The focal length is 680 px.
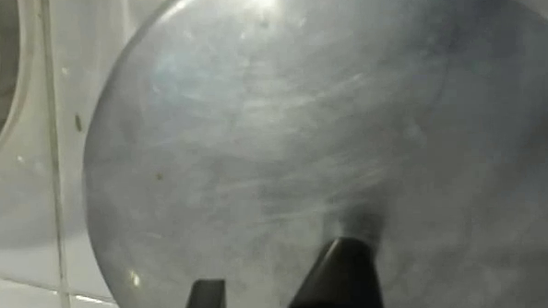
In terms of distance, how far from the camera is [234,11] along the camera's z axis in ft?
0.527

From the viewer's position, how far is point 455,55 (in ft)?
0.512

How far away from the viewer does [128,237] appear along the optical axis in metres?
0.195

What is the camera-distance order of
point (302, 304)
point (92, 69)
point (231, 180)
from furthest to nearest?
point (92, 69), point (231, 180), point (302, 304)

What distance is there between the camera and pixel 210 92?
17.0 centimetres

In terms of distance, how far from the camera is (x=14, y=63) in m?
0.178

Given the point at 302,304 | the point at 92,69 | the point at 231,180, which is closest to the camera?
the point at 302,304

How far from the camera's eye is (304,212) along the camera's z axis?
0.178m

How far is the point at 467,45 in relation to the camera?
155 millimetres

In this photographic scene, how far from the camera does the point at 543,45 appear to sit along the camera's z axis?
0.153m

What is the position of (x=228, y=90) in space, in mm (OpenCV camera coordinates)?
(-11, -15, 169)

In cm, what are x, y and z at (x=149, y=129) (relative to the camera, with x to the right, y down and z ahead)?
(-3.2, -0.6, 17.8)

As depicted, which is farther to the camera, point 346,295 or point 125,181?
point 125,181

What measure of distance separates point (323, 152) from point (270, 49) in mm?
29

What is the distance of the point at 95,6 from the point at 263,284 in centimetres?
9.0

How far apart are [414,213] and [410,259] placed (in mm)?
14

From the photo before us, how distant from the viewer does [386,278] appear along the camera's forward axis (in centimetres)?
18.2

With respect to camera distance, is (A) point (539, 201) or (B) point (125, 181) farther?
(B) point (125, 181)

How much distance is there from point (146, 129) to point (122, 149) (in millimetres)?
10

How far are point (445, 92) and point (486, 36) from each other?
0.015 m

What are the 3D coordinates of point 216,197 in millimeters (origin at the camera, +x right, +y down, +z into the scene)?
(-15, 12, 182)

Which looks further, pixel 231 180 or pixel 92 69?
pixel 92 69

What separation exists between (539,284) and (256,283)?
0.251 ft
